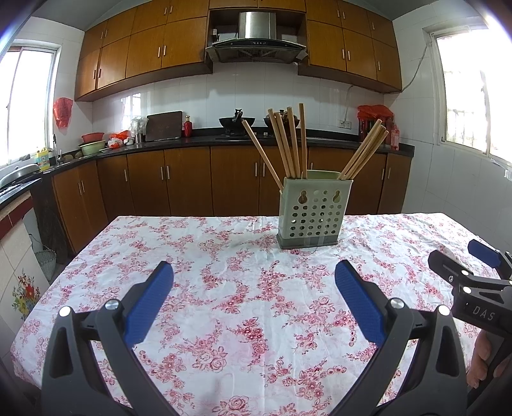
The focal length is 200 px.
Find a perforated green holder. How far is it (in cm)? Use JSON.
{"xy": [312, 204], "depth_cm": 34.5}
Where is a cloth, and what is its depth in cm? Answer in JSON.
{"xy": [255, 330], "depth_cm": 21.1}
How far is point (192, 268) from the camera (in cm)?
31.6
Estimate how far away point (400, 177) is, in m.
1.540
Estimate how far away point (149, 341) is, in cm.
17.4
